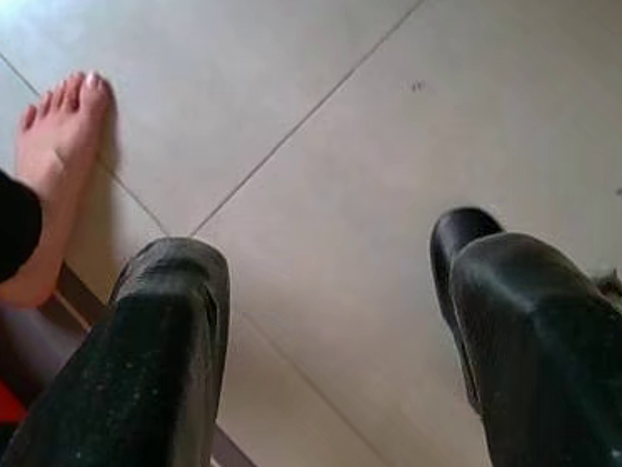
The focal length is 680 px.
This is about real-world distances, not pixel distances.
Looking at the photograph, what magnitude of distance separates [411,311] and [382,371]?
6.3cm

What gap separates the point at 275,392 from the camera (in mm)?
655

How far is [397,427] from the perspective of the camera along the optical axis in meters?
0.639

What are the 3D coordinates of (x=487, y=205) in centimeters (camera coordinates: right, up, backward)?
(16.3, 2.6, -62.3)

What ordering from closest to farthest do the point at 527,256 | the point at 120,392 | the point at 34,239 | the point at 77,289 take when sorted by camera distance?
the point at 120,392 < the point at 527,256 < the point at 34,239 < the point at 77,289

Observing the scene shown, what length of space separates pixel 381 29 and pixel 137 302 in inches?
23.47

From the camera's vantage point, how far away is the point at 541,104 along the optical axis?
2.000ft

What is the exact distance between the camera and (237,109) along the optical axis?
65.4 cm

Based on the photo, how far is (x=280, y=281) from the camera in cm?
65.0

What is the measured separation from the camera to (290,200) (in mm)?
648

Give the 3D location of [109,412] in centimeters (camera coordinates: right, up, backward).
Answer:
(-1.8, -1.6, -5.9)

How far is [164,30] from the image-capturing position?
0.663 m

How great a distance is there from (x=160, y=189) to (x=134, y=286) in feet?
1.993

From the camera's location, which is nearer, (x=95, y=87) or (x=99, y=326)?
(x=99, y=326)

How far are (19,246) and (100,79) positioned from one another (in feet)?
0.631

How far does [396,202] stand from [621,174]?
201mm

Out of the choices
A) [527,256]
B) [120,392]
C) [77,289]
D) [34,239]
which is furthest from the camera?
[77,289]

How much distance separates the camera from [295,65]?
2.109ft

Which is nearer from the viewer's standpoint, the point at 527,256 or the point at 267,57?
the point at 527,256

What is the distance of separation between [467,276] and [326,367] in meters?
0.566

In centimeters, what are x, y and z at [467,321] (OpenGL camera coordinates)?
(2.3, -1.3, -10.1)

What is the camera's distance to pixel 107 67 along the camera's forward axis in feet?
2.211

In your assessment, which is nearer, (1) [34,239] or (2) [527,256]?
(2) [527,256]
